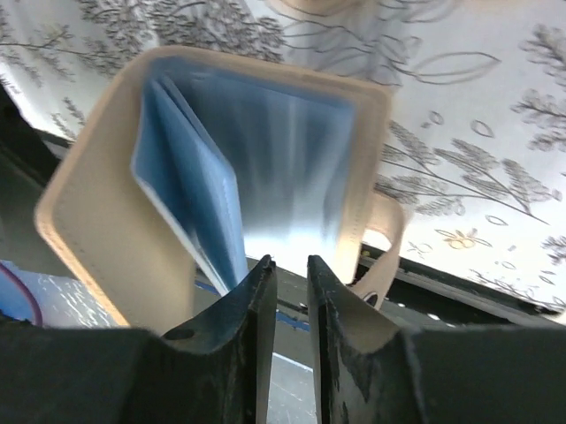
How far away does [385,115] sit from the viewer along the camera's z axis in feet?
0.380

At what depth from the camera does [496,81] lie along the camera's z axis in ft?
0.323

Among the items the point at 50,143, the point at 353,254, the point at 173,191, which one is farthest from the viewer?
the point at 50,143

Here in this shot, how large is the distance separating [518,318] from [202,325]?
0.500 ft

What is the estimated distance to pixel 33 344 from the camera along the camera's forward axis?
0.034 m

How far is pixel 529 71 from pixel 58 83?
7.15 inches

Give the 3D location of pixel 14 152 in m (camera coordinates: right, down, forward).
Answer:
(-0.087, -0.019, 0.126)

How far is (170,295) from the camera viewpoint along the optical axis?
0.505ft

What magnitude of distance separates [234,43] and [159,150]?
42 millimetres

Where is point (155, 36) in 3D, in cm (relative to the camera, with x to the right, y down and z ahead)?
(-4.4, -6.1, 13.4)

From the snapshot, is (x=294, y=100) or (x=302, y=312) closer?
(x=294, y=100)

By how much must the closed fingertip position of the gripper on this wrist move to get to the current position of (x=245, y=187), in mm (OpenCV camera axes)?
(-18, -30, 6)

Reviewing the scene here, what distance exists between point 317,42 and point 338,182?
47 millimetres

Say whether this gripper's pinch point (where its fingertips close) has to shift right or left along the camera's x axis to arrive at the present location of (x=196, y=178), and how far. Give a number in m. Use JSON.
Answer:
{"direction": "left", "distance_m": 0.032}

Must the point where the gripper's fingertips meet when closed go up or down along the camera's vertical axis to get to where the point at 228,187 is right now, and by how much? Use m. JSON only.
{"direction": "up", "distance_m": 0.028}

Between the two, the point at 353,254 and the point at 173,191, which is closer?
the point at 173,191

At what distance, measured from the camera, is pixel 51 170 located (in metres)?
0.135

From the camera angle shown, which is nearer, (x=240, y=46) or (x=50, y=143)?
(x=240, y=46)

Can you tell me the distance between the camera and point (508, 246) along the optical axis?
0.440 ft

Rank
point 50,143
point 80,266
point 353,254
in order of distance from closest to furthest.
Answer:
point 80,266
point 353,254
point 50,143

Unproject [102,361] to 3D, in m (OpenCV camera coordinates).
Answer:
(-0.015, 0.013, 0.033)

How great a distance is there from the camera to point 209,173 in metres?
0.121

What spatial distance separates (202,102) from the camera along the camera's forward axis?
13.1 centimetres

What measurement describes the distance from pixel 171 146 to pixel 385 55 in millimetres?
74

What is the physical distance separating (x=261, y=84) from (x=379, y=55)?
0.037 metres

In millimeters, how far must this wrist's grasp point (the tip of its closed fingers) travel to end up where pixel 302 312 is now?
91

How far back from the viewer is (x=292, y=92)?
11.8 centimetres
